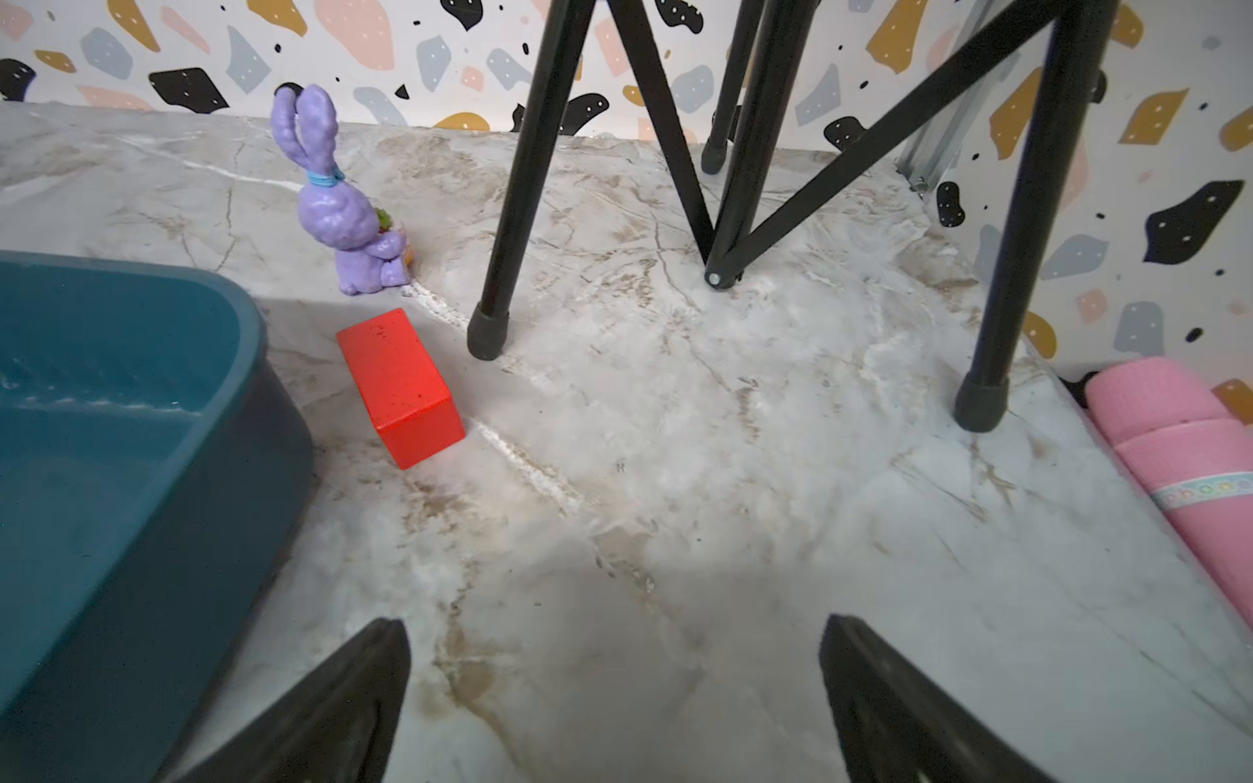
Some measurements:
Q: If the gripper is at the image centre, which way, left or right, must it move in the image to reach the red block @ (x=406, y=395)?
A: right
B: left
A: B: left
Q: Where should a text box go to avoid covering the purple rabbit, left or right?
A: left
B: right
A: B: right
